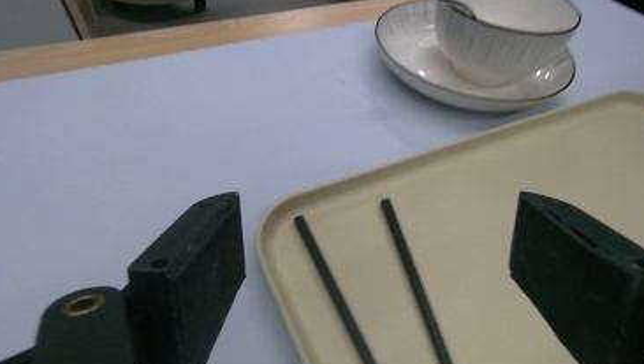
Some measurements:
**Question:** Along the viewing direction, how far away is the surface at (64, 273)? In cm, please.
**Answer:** 21.0 cm

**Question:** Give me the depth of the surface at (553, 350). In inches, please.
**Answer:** 7.4 in

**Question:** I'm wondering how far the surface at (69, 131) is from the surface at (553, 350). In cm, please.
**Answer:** 34.5 cm

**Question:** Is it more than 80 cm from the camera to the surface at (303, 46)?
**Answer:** No

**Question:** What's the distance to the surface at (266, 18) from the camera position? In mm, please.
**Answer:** 468 mm

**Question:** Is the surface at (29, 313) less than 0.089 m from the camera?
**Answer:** No

